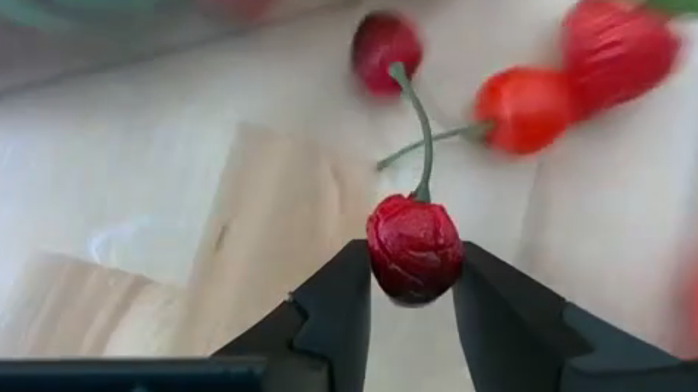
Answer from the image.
[request] The red pepper-like fruit at column 386, row 41: how wide? (Unit: cm) Format: JSON
[reply] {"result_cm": 2.0}
[request] Depth reading at the red pepper-like fruit at column 386, row 41? (Unit: cm) Format: JSON
[reply] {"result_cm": 12.7}
